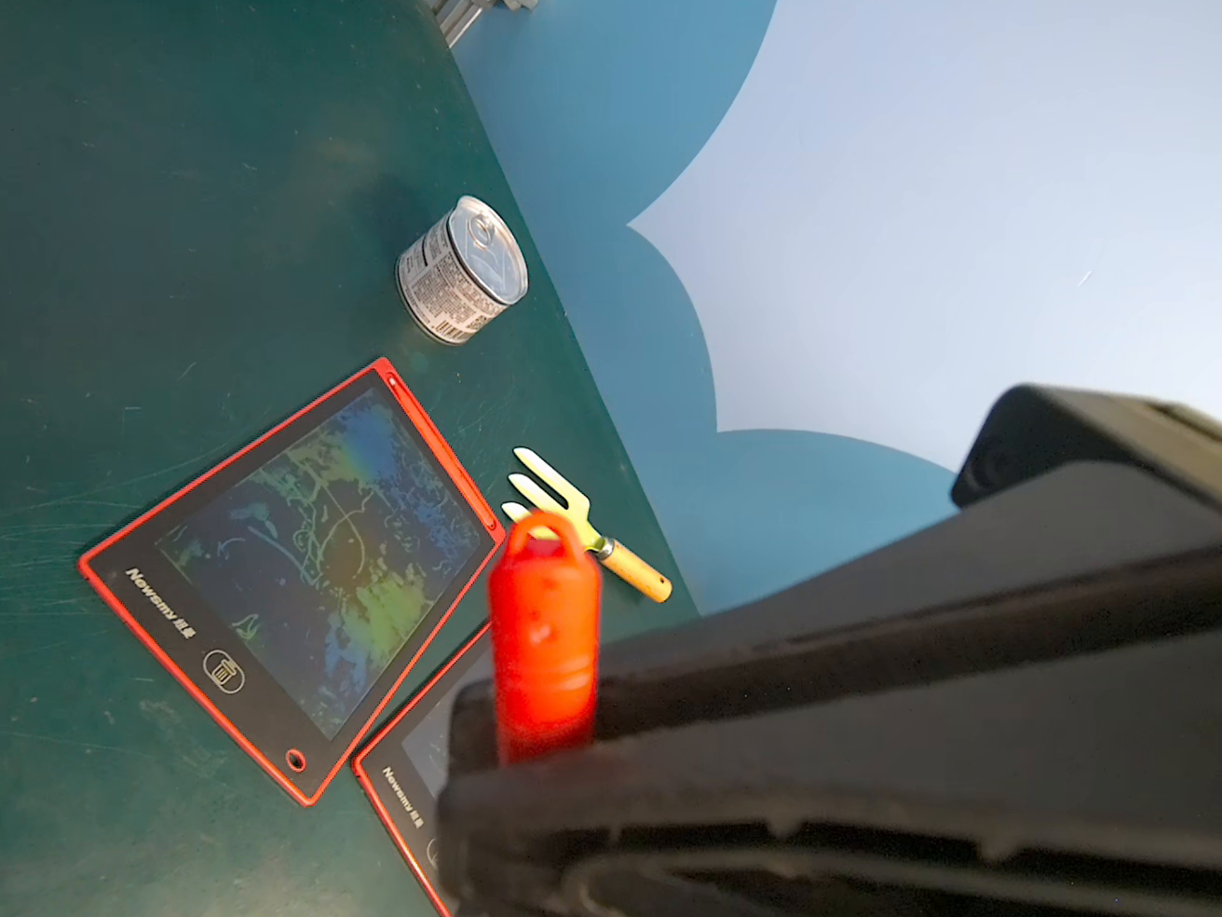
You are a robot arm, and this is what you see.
Width-wise, the tin can at (462, 268) comes in at 9 cm.
Along the camera's viewing axis, the tin can at (462, 268) is 42 cm out.
